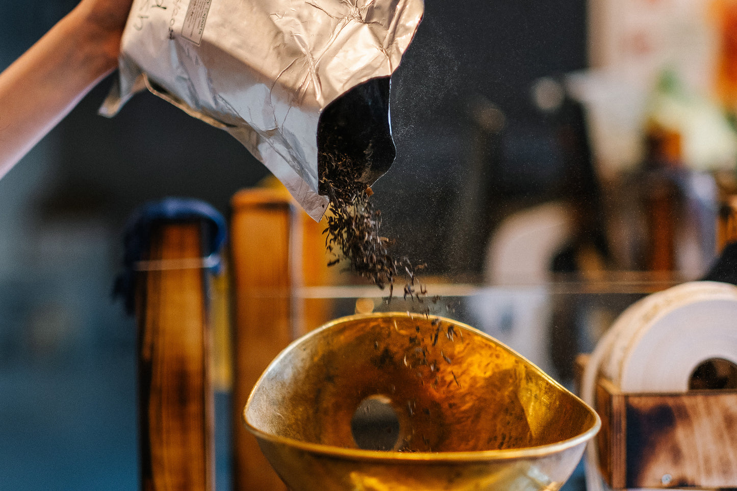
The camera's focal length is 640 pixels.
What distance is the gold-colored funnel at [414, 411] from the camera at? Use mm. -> roughly 505 millimeters
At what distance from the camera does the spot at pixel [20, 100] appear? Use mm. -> roughly 512 millimeters
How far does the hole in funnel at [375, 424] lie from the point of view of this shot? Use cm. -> roughly 49.8 centimeters
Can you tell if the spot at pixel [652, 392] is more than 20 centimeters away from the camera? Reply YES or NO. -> YES
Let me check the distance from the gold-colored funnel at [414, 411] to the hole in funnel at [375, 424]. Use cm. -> roughly 3.3 centimeters
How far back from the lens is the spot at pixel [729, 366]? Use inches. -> roughly 19.5 inches
